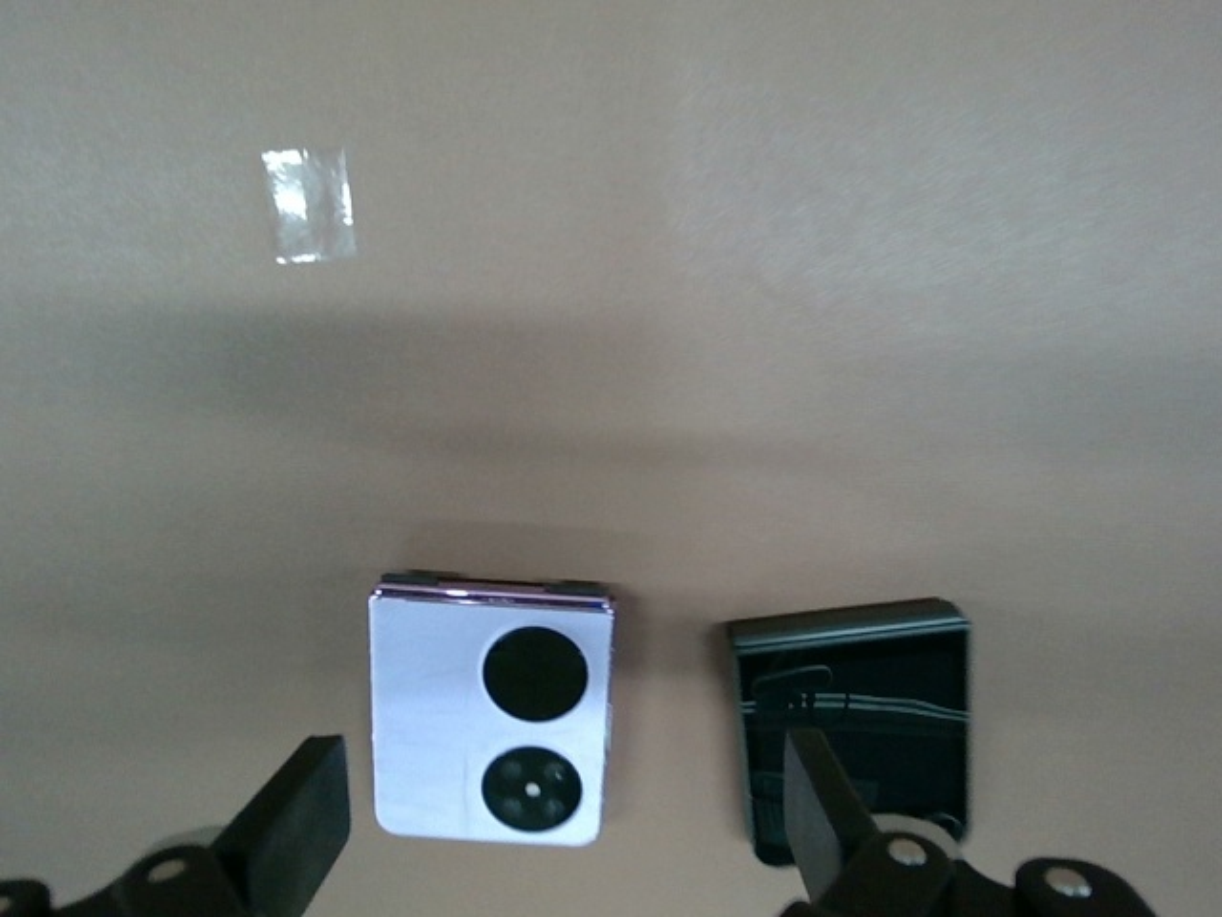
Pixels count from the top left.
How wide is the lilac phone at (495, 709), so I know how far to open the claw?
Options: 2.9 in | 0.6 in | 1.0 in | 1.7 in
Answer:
2.9 in
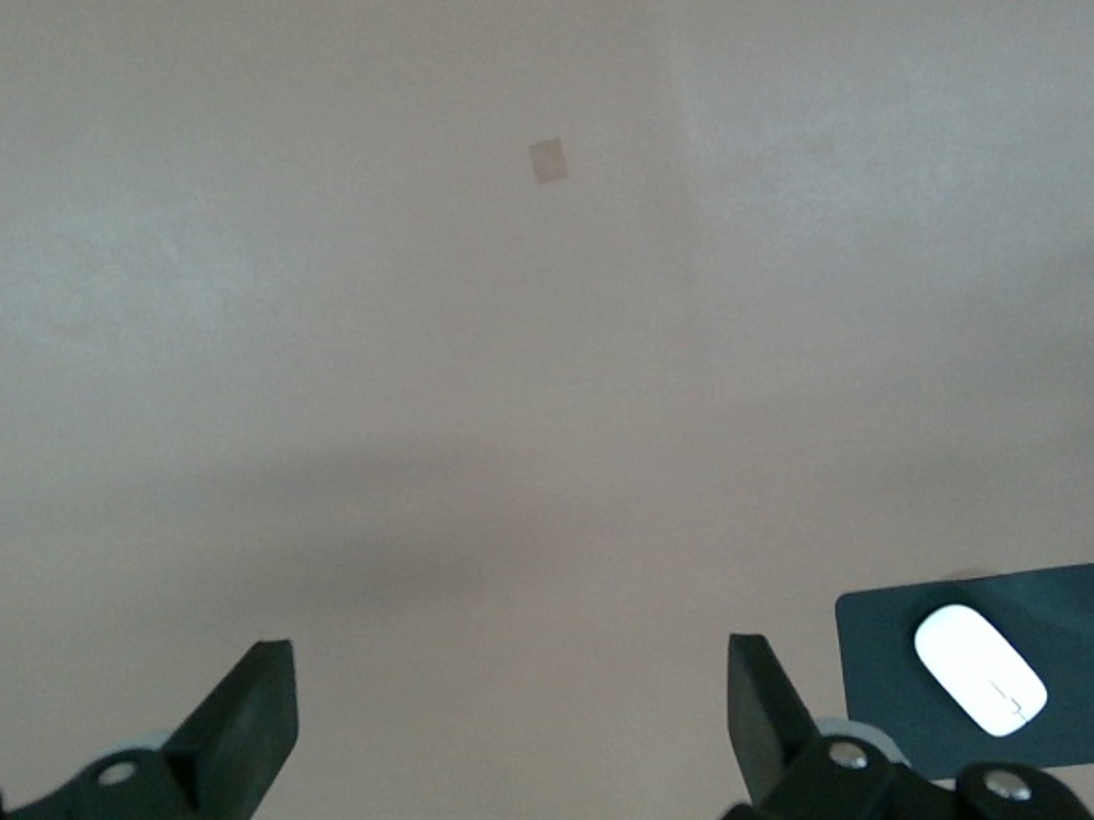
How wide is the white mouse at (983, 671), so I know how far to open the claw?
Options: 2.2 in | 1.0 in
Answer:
2.2 in
